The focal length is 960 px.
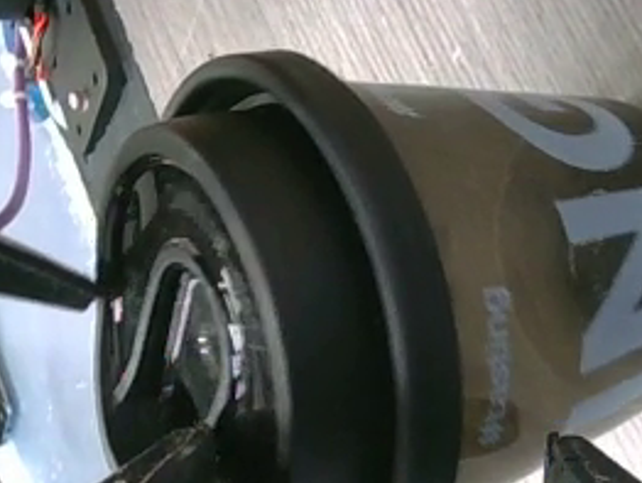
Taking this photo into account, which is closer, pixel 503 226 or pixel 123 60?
pixel 503 226

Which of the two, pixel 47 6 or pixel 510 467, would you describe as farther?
pixel 47 6

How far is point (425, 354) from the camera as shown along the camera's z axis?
0.397 feet

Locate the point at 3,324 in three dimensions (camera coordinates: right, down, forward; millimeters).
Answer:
(-236, 64, 733)

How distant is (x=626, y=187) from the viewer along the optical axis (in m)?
0.160

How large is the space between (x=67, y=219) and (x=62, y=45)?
103 mm

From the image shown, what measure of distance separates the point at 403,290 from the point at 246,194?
0.024m

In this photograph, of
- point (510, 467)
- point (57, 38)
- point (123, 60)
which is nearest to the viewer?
point (510, 467)

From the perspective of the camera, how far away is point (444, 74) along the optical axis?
0.838ft

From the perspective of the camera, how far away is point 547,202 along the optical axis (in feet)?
0.475

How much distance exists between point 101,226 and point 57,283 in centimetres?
1.2

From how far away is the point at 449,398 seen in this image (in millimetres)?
124

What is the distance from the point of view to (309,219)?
0.419 feet

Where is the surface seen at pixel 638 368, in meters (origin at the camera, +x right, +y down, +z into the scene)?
(0.055, 0.022, 0.162)

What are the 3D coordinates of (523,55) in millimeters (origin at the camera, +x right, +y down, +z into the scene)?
(48, -44, 229)

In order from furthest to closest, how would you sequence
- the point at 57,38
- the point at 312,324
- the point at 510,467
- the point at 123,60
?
the point at 57,38 > the point at 123,60 > the point at 510,467 > the point at 312,324

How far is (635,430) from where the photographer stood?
8.40 inches

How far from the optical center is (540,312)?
0.454 ft

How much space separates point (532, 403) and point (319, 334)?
1.53 inches

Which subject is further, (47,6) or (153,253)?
(47,6)

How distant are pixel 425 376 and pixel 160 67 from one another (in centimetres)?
31.6

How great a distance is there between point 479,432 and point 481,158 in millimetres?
40

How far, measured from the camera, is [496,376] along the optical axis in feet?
0.436
